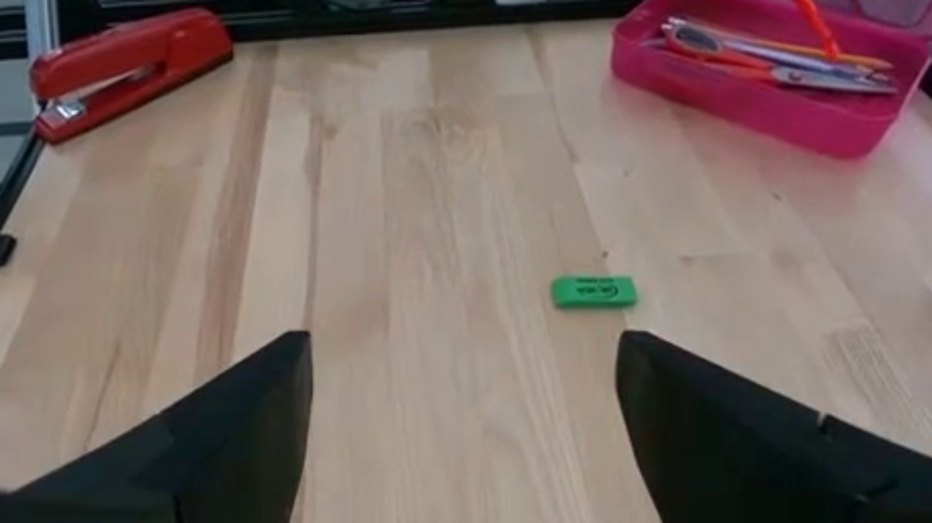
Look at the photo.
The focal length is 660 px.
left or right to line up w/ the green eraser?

right

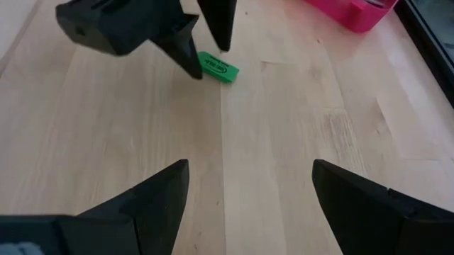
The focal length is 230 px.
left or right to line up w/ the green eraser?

left

